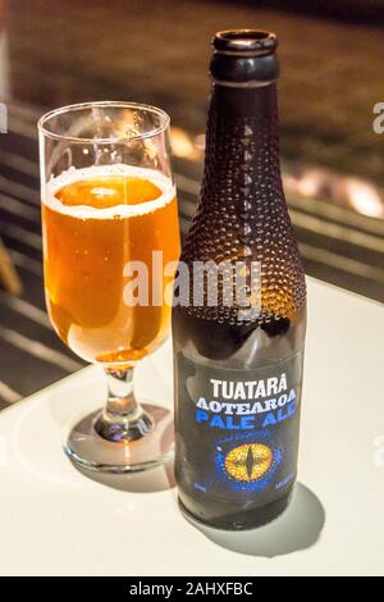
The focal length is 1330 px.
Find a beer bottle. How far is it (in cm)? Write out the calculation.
Pixel: (238, 333)
Edges: (234, 525), (246, 30)
Span in the image = sqrt((246 - 234)**2 + (525 - 30)**2) = 495 px
Real span ~ 21.8 cm
Depth = focal length * real span / span in the image = 1330 * 21.8 / 495 = 58.6 cm
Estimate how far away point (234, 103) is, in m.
0.550
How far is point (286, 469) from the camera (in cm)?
60.0
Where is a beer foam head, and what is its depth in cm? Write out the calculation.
Pixel: (105, 191)
Edges: (42, 194), (174, 190)
Span in the image = sqrt((174 - 42)**2 + (194 - 190)**2) = 132 px
Real span ~ 6.3 cm
Depth = focal length * real span / span in the image = 1330 * 6.3 / 132 = 63.5 cm
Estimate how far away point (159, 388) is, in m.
0.723
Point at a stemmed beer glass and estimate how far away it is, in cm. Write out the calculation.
Pixel: (110, 264)
Edges: (103, 103), (120, 471)
Span in the image = sqrt((120 - 103)**2 + (471 - 103)**2) = 368 px
Real span ~ 17.6 cm
Depth = focal length * real span / span in the image = 1330 * 17.6 / 368 = 63.6 cm
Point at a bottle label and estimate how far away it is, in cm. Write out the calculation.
Pixel: (238, 428)
Edges: (234, 500), (241, 369)
Span in the image = sqrt((241 - 234)**2 + (500 - 369)**2) = 131 px
Real span ~ 5.7 cm
Depth = focal length * real span / span in the image = 1330 * 5.7 / 131 = 57.9 cm
